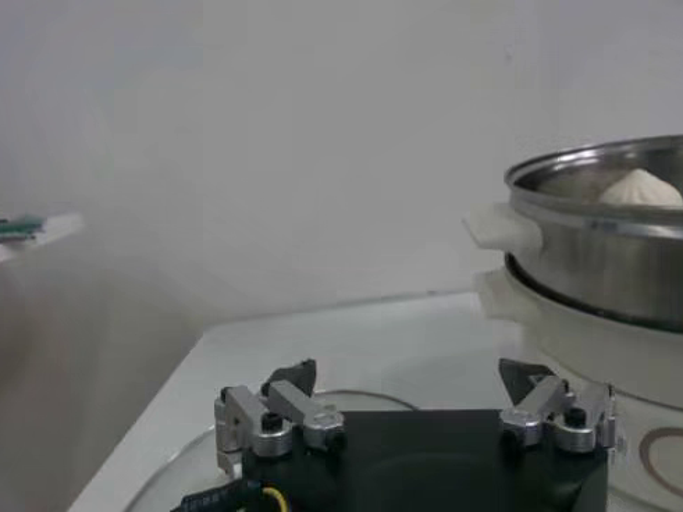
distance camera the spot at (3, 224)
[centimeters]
51.4 cm.

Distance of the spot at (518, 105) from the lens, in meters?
Approximately 0.606 m.

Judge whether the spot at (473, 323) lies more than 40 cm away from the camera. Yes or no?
yes

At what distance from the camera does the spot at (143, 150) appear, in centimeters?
Around 66.8 cm.

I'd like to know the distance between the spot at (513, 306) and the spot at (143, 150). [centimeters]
roughly 55.8 cm

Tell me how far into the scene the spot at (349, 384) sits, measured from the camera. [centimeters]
Around 50.4 cm.

